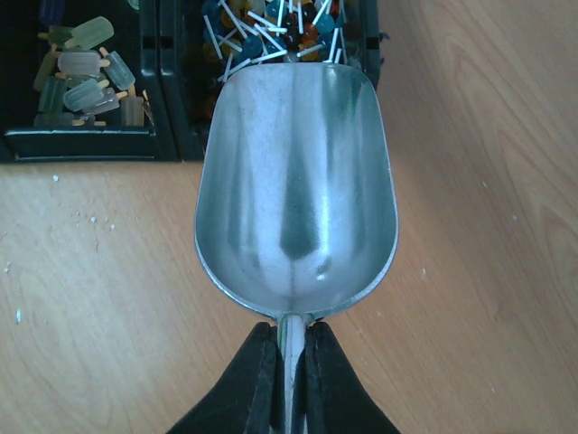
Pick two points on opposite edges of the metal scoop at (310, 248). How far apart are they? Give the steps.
Physical size: about 5.4 cm
Endpoints: (197, 248), (395, 248)
Size in the image = 395 - 197 = 198 px
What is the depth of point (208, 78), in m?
0.249
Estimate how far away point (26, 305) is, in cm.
25.9
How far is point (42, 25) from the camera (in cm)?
25.6
